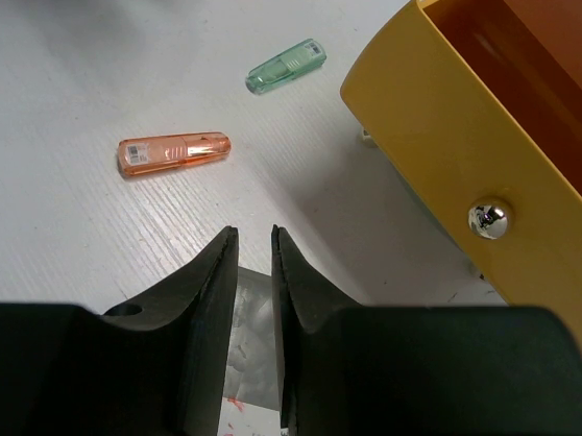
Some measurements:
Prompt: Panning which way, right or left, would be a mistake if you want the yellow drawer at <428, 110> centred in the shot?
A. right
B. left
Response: B

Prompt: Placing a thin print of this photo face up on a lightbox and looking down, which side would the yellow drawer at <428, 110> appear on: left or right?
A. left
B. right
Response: B

